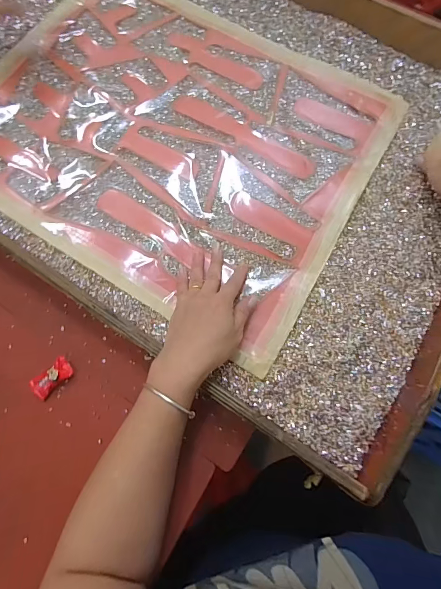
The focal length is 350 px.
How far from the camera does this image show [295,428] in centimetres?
42.1

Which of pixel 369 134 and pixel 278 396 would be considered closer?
pixel 278 396

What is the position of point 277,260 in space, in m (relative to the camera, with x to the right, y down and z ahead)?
(0.073, -0.048, 0.461)

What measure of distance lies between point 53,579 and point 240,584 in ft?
0.517

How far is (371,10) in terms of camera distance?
503mm

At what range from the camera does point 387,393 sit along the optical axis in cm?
42.9

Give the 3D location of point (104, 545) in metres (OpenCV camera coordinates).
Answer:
(-0.101, 0.211, 0.331)

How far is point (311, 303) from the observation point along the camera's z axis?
1.473ft

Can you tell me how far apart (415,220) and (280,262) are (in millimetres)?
195

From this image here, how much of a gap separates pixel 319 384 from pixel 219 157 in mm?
325

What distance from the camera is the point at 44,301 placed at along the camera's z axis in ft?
1.452

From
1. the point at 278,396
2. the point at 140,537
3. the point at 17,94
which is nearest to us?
the point at 140,537

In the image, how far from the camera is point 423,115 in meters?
0.516

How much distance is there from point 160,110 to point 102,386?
39.5 cm

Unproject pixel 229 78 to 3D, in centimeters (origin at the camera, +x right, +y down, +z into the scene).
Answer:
(1.5, -34.6, 52.1)

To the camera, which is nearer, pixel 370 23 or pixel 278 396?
pixel 278 396

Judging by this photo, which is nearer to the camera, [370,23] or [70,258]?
[70,258]

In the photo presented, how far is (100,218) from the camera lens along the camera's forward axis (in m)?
0.458

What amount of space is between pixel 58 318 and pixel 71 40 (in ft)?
1.485

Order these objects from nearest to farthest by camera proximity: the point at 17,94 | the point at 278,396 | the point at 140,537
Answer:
the point at 140,537
the point at 278,396
the point at 17,94

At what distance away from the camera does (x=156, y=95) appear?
19.88 inches

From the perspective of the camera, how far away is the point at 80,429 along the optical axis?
1.370ft

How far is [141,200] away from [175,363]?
0.229m
